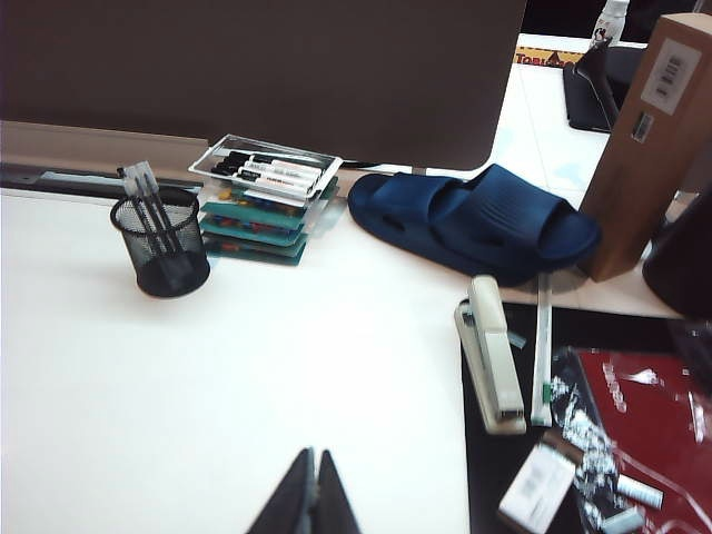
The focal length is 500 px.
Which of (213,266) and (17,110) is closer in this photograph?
(213,266)

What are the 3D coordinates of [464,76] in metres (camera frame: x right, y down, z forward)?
(0.134, -0.248, 0.666)

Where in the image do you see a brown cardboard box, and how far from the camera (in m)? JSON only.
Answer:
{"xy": [645, 146], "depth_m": 0.522}

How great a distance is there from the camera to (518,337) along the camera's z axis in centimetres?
54.7

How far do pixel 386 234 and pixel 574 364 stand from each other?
273 millimetres

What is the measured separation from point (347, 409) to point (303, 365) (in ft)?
0.23

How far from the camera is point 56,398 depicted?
48.3cm

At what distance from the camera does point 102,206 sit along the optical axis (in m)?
0.71

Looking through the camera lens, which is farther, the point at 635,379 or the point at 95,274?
the point at 95,274

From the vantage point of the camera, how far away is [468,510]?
41.8 centimetres

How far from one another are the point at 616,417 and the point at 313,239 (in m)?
0.40

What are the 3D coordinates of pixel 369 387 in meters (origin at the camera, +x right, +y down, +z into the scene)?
(0.007, 0.122, 0.503)

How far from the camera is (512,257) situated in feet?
1.89

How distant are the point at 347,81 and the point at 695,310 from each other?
0.51 metres

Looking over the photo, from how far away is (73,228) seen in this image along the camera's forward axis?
67.4 cm

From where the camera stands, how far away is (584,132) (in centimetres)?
91.7

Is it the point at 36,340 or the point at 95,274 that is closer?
the point at 36,340

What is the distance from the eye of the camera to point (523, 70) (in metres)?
1.12
